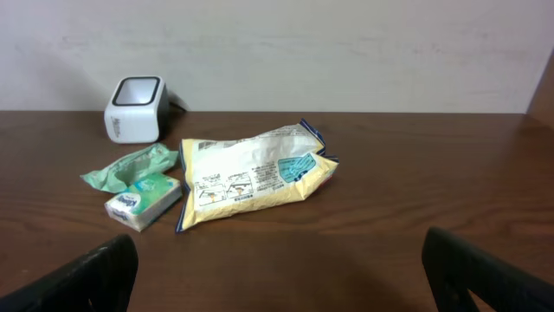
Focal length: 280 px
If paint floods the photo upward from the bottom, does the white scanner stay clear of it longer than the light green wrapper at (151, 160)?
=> yes
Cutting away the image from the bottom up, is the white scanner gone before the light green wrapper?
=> no
